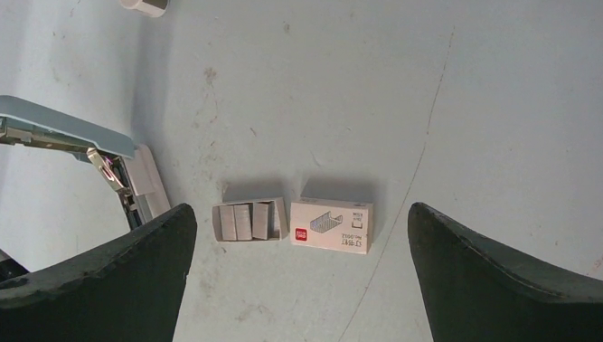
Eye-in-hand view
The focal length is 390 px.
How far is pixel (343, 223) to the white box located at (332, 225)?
0.008 metres.
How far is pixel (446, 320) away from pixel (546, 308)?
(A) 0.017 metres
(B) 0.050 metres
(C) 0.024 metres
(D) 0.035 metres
B
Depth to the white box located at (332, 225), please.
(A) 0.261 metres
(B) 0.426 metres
A
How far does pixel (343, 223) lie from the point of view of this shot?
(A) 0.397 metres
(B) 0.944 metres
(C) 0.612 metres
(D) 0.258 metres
D
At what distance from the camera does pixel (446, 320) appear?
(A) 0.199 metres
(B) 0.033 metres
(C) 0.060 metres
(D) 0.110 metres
D
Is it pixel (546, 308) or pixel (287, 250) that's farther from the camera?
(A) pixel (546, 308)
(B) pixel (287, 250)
B
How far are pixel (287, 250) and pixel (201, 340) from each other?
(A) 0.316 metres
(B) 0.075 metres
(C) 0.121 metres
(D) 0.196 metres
C
